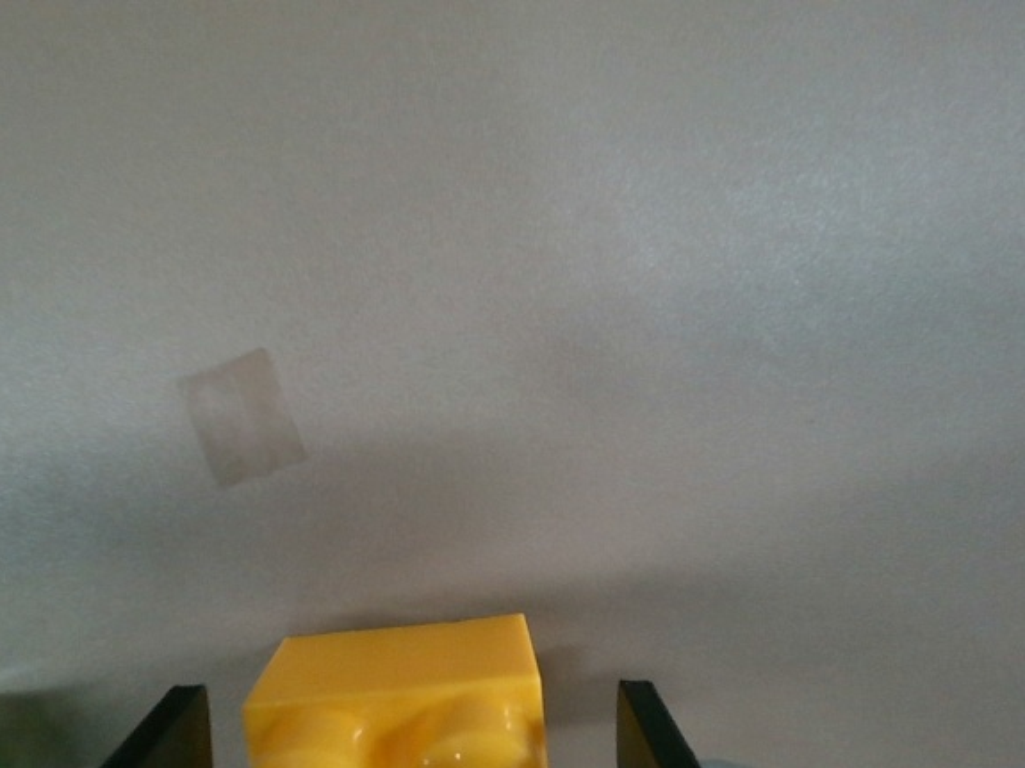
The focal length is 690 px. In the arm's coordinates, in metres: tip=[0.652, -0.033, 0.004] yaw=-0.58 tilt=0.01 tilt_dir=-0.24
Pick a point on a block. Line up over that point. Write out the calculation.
Block: pixel (403, 704)
Going straight down, the gripper lands at: (416, 696)
Error right in the picture ~ -0.001 m
Error up in the picture ~ 0.007 m
Picture right, in the arm's axes = (cos(yaw), sin(yaw)) = (cos(-0.58), sin(-0.58)) = (0.836, -0.548)
Picture up, in the arm's axes = (-sin(yaw), cos(yaw)) = (0.548, 0.836)
Move = error right * picture right + error up * picture up = -0.001 * (0.836, -0.548) + 0.007 * (0.548, 0.836) = (0.003, 0.006) m
Target = tip + move = (0.652, -0.033) + (0.003, 0.006) = (0.655, -0.027) m
Distance to move = sqrt(0.003**2 + 0.006**2) = 0.007 m
Lined up before the move (within 0.02 m)? 0.007 < 0.02, so yes
